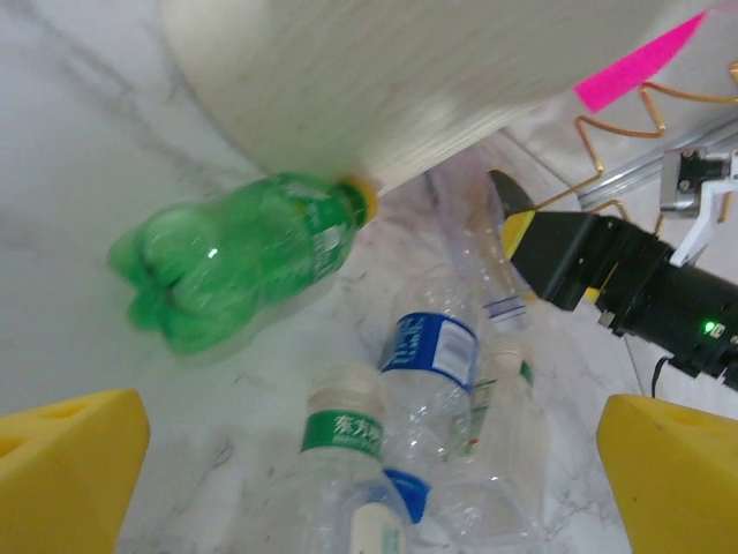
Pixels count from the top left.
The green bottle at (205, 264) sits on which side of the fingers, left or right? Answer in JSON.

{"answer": "left"}

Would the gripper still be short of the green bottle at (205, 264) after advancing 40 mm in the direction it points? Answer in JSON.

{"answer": true}

